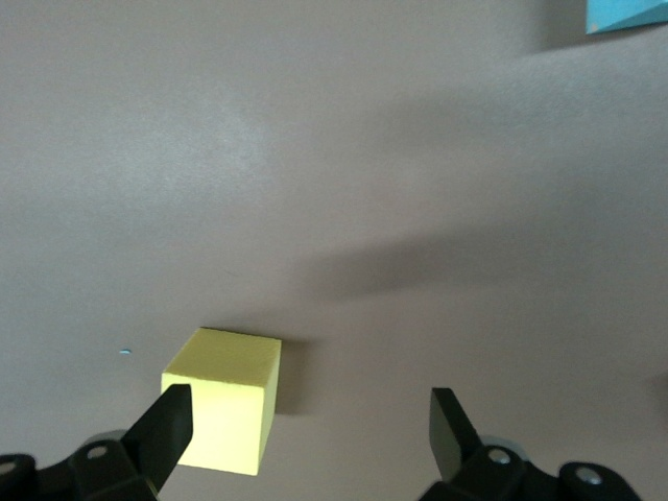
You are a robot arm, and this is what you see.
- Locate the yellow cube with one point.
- (221, 399)
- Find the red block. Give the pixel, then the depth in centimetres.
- I can't see the red block here.
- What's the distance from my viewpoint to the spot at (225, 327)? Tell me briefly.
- Its depth is about 28.5 centimetres.
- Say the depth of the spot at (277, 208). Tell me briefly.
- It's about 26.0 centimetres away.
